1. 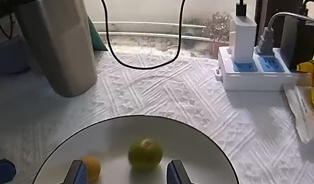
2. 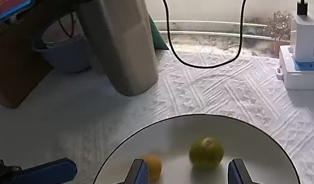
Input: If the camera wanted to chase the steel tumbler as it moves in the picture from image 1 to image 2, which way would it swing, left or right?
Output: right
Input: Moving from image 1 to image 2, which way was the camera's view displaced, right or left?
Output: left
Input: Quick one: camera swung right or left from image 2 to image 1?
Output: right
